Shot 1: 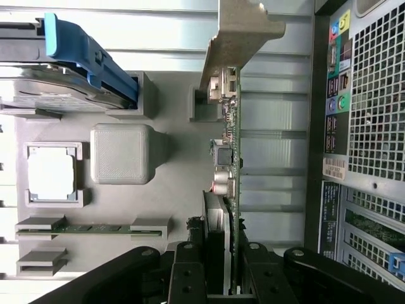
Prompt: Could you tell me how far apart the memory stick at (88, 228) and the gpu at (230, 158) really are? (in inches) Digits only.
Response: 7.1

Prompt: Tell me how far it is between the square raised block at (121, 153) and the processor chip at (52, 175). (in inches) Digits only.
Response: 6.5

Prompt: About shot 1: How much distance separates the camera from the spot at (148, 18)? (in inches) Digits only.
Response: 9.9

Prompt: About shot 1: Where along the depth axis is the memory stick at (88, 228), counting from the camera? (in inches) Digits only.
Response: 9.5

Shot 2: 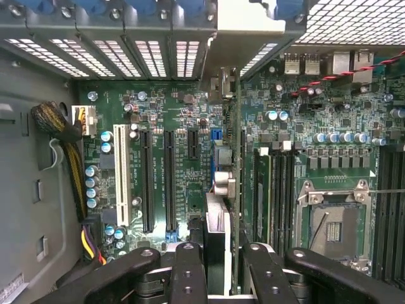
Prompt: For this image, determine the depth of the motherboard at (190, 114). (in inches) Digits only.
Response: 8.6

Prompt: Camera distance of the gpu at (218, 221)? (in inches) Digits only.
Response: 4.8

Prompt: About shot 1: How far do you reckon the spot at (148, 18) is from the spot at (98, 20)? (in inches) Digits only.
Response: 2.0

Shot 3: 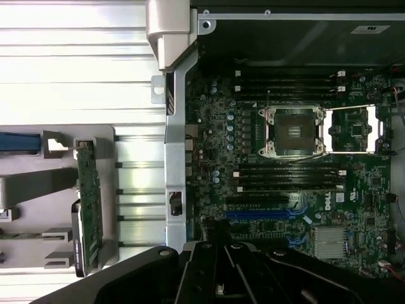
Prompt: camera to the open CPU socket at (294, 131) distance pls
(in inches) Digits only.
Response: 13.8

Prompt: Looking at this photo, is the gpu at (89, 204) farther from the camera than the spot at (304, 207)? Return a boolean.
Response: false

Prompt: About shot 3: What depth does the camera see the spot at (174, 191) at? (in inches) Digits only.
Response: 8.0

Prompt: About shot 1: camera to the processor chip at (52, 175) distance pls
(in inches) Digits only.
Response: 9.4

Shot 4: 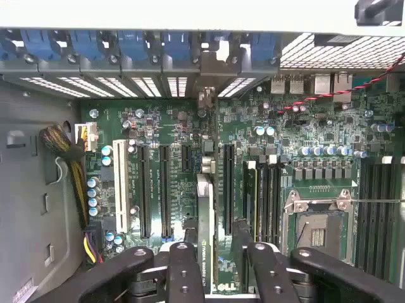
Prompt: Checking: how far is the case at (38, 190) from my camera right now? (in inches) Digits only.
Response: 6.7

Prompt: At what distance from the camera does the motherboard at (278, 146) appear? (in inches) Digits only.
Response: 9.7

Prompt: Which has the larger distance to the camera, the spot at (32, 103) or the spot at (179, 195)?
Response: spot at (179, 195)

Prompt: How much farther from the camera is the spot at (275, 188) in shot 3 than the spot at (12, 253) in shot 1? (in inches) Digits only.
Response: 3.3

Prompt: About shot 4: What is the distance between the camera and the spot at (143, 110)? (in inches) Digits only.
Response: 9.2

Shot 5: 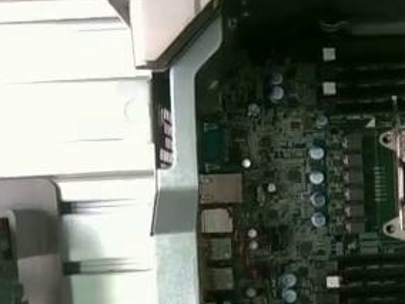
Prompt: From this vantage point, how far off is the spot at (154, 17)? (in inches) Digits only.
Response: 8.4

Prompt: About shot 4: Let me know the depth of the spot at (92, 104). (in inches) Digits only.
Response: 9.0

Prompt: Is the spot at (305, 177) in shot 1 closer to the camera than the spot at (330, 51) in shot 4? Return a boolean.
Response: false

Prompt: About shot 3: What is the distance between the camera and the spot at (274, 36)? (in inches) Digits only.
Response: 9.8

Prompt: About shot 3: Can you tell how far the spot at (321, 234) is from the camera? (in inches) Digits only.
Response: 13.8

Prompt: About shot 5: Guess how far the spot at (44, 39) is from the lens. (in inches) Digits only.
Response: 15.5

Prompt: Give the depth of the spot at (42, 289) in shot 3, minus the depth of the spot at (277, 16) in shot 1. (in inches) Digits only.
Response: 4.7

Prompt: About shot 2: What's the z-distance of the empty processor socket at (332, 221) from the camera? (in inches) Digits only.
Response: 9.4

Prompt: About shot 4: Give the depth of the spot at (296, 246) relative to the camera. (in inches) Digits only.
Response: 10.1

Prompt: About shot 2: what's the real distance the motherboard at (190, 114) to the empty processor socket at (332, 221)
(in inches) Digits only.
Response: 6.7

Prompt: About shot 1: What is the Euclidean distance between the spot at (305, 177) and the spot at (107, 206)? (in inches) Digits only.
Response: 8.1

